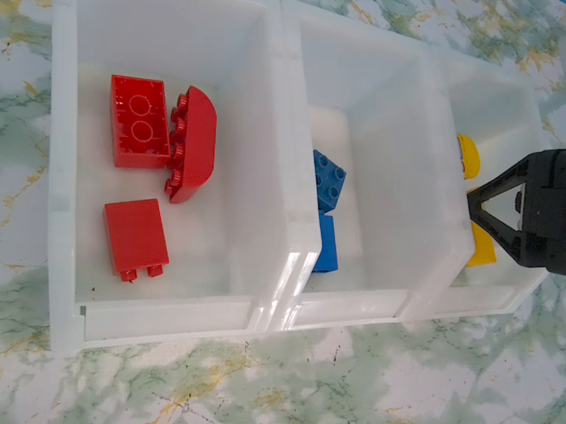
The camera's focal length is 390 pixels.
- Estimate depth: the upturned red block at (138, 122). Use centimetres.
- 23.9 centimetres
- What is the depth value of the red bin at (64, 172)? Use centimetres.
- 16.3 centimetres
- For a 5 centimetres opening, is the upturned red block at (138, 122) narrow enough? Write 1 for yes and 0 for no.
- 1
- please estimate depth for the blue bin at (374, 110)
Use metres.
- 0.304 metres
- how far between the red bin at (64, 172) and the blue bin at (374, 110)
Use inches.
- 9.4 inches
